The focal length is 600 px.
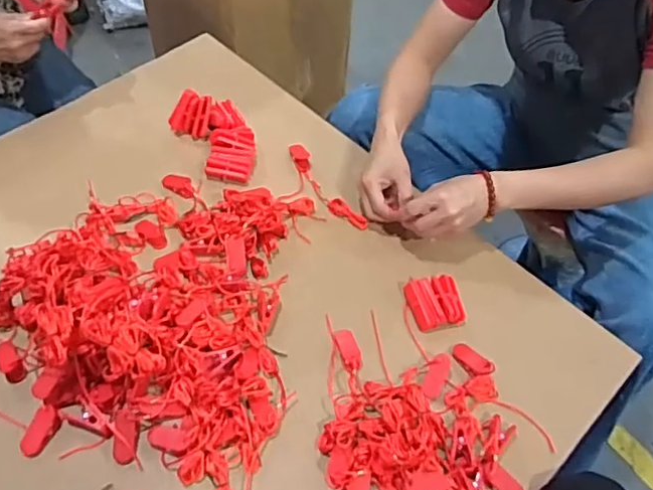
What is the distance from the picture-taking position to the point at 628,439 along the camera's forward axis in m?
1.105

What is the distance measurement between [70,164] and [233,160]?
23.2cm

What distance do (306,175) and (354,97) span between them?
0.550ft

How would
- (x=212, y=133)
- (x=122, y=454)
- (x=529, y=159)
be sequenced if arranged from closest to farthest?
(x=122, y=454)
(x=212, y=133)
(x=529, y=159)

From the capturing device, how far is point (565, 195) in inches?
28.71

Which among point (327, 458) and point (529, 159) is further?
point (529, 159)

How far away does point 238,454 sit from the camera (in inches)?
24.17

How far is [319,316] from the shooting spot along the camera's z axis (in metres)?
0.720

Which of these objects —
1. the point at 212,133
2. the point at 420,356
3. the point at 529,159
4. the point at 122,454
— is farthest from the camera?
the point at 529,159

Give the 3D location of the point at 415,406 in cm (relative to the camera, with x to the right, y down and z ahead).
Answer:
(9.1, 16.4, 61.4)

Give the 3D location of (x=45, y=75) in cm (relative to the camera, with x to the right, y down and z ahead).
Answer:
(-47.9, -29.0, 101.2)

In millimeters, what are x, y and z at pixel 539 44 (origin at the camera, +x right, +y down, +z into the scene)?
(299, -281, 819)

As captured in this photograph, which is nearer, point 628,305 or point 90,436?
point 90,436

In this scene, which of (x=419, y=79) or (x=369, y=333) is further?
(x=419, y=79)

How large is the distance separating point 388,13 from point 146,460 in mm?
1453

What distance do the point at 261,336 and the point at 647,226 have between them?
546 millimetres

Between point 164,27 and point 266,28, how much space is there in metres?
0.255

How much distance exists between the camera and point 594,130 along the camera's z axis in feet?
2.913

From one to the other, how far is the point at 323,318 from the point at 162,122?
405 millimetres

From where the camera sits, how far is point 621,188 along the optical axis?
2.416 feet

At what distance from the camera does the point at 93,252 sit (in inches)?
27.75

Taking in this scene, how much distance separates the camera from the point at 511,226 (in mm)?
1411

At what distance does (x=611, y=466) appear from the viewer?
105.9 centimetres
